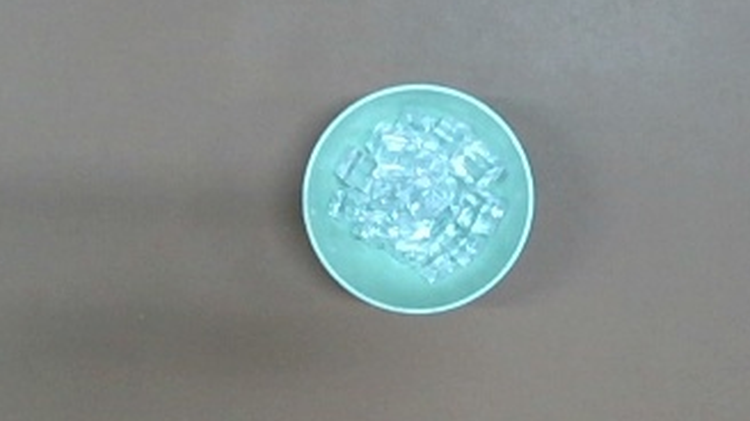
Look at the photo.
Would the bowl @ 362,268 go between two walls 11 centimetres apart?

no

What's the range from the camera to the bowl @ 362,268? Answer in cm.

54.9 centimetres

